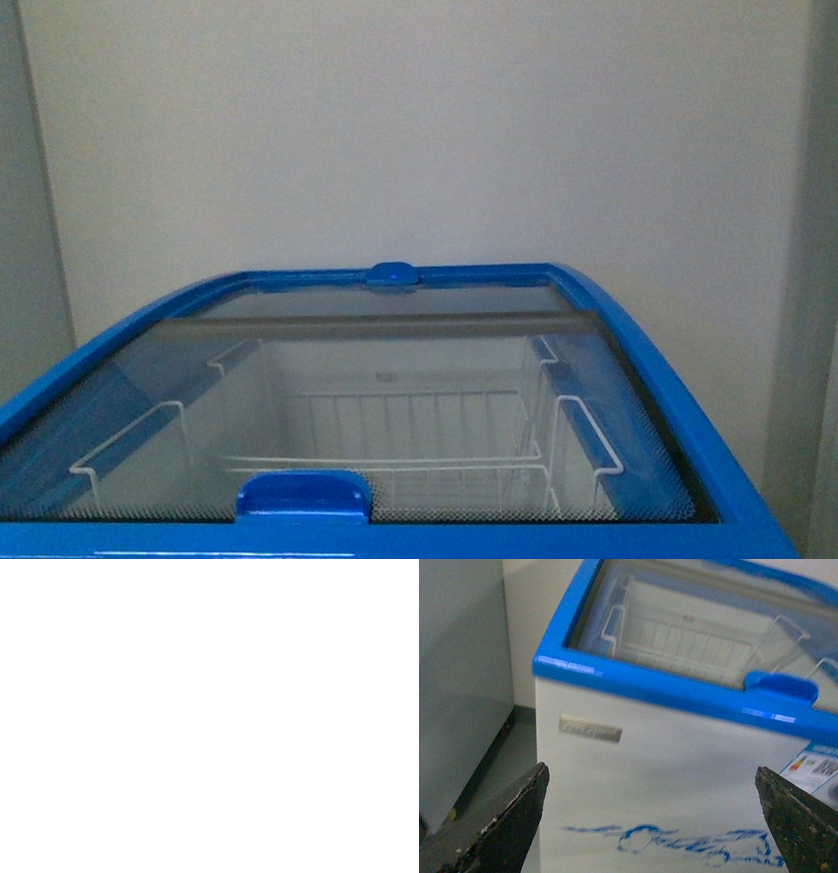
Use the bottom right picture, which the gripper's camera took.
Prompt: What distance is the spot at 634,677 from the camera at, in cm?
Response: 25.3 cm.

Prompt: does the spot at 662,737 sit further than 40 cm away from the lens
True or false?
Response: false

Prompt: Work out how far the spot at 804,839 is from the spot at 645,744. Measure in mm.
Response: I get 233 mm.

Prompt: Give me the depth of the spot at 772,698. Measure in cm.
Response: 28.1 cm.

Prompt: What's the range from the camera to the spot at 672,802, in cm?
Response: Around 37.8 cm.

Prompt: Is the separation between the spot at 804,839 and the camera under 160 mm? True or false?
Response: true

